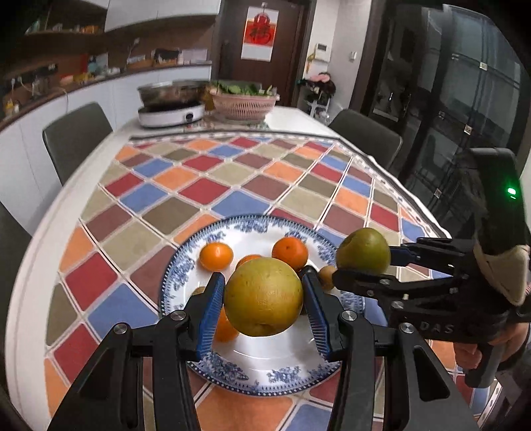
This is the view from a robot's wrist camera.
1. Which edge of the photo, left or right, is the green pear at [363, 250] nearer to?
Right
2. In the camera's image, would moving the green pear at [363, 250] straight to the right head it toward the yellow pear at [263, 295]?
No
